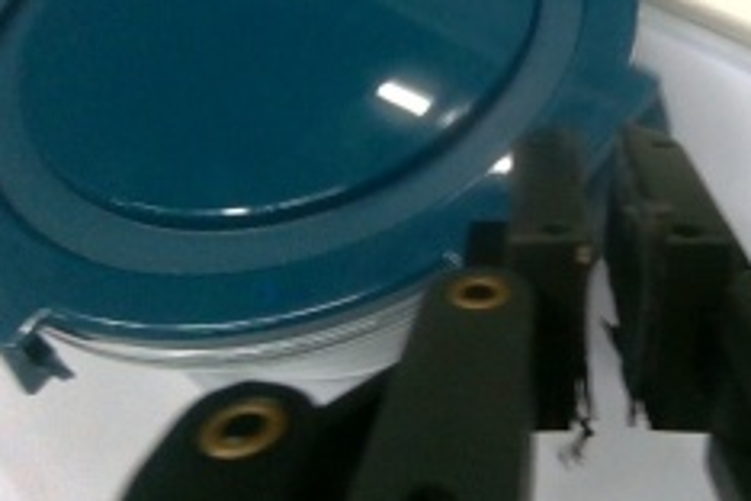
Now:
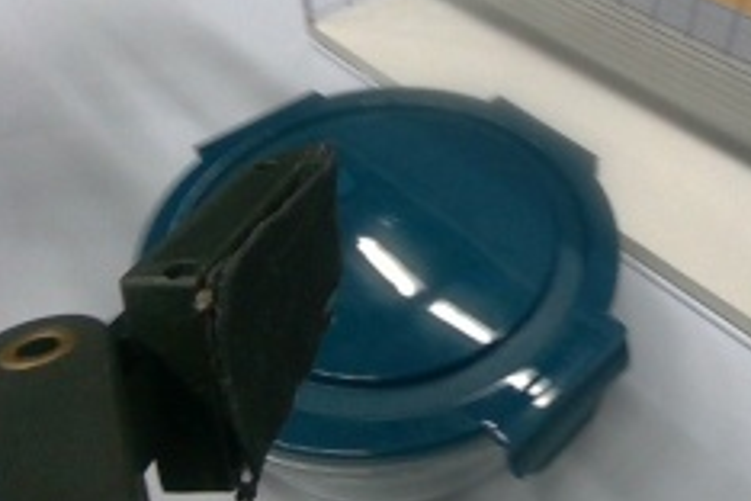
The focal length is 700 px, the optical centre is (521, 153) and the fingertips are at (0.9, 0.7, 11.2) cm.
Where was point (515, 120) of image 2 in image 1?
out of view
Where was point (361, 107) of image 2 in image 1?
out of view
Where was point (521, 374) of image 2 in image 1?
[505, 165]
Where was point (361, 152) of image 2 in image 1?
out of view
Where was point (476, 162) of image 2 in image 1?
out of view
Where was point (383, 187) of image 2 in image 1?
out of view
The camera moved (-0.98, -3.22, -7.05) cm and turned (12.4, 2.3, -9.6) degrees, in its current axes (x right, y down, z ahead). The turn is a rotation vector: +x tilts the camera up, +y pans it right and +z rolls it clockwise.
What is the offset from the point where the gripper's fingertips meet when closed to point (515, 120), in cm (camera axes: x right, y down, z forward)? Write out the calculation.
Same point in image 1: out of view, so can't triangulate
Estimated depth ~ 26.0 cm
Right of the camera = (x - centre x) * depth / focal length = (515 - 521) * 26.0 / 700 = -0.2 cm
Down from the camera = (y - centre y) * depth / focal length = (120 - 153) * 26.0 / 700 = -1.2 cm
Offset = (right, down, depth) - fingertips = (-0.2, -1.2, 26.0) - (0.9, 0.7, 11.2) = (-1.1, -1.9, 14.8) cm
Would closing now pinch that exact spot? no
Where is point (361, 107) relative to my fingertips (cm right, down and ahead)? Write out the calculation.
Same point in image 1: out of view, so can't triangulate
Estimated depth ~ 25.9 cm
Right of the camera = (x - centre x) * depth / focal length = (361 - 521) * 25.9 / 700 = -5.9 cm
Down from the camera = (y - centre y) * depth / focal length = (107 - 153) * 25.9 / 700 = -1.7 cm
Offset = (right, down, depth) - fingertips = (-5.9, -1.7, 25.9) - (0.9, 0.7, 11.2) = (-6.8, -2.4, 14.7) cm
Would closing now pinch that exact spot? no
